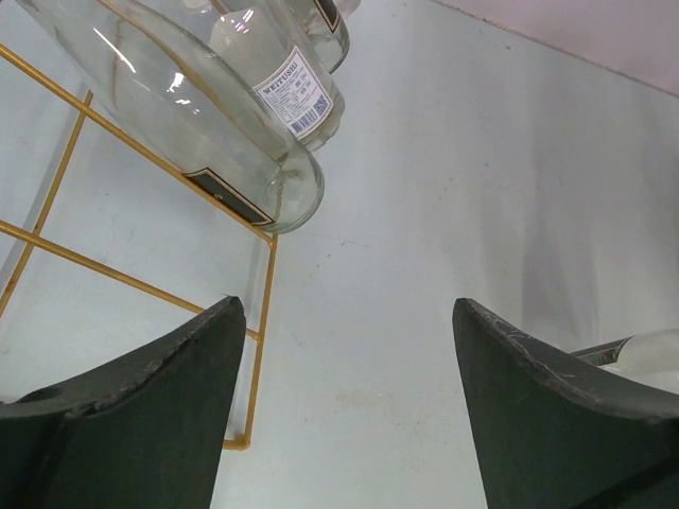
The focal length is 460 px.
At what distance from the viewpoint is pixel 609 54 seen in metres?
0.670

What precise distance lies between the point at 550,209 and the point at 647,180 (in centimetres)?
18.8

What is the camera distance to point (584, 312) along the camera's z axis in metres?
0.485

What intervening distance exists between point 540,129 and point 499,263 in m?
0.217

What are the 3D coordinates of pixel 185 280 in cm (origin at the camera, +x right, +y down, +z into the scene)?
(-12.9, 2.2, 38.6)

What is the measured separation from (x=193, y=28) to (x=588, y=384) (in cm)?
34.4

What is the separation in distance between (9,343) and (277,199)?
223 mm

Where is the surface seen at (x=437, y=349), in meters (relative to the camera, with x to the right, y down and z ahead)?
(0.092, 0.089, 0.423)

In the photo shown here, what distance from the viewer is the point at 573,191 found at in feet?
1.812

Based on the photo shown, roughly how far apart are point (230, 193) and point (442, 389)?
0.826ft

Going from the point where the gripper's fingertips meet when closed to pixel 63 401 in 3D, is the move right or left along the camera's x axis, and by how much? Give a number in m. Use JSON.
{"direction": "left", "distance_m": 0.044}

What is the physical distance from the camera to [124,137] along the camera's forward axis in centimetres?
28.3

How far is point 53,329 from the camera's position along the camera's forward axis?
346mm

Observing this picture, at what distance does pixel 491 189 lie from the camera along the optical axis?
0.518m

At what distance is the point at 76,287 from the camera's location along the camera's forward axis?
0.361 metres

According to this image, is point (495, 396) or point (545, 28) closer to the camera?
point (495, 396)

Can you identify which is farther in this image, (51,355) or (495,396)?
(51,355)

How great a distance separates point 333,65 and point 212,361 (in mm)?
401

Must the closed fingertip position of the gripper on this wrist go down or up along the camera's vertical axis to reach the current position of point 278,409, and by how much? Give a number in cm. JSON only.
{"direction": "down", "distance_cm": 10.7}

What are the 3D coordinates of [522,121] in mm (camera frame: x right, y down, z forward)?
(235, -171, 577)

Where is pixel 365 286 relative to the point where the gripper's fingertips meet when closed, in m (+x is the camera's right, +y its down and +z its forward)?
(0.023, 0.012, 0.279)

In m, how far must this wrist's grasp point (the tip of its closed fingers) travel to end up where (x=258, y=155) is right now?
0.245

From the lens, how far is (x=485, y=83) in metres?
0.586

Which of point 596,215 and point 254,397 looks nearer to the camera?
point 254,397

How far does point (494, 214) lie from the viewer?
505 millimetres

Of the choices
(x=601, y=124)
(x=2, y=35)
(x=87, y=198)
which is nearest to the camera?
(x=87, y=198)

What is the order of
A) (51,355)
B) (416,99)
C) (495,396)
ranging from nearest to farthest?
(495,396)
(51,355)
(416,99)
